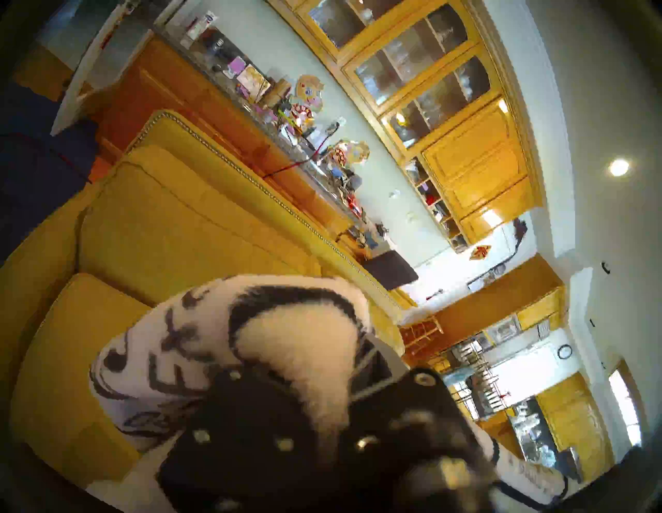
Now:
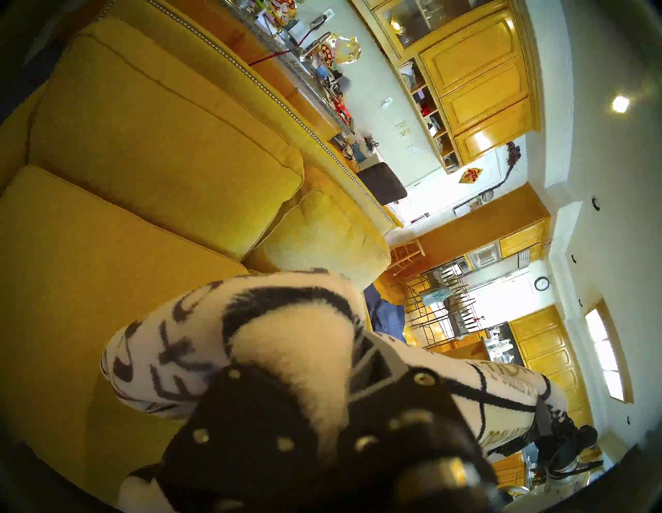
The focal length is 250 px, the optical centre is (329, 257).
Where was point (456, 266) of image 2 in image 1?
[476, 342]
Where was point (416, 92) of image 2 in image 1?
[420, 185]
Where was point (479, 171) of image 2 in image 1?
[488, 247]
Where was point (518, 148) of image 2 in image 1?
[524, 222]
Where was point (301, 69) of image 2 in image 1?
[318, 173]
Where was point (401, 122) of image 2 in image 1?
[409, 211]
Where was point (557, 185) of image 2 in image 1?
[567, 253]
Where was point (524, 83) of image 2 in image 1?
[521, 165]
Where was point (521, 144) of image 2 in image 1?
[526, 218]
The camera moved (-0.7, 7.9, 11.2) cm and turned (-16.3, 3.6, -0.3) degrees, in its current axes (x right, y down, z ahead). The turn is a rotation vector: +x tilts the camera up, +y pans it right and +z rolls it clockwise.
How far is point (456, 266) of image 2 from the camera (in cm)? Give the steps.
Same point in image 1: (476, 342)
Lens distortion: too large to triangulate
Estimated depth ≈ 383.3 cm
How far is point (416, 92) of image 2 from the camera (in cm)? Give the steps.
Same point in image 1: (420, 185)
Lens distortion: too large to triangulate
Estimated depth ≈ 181.9 cm
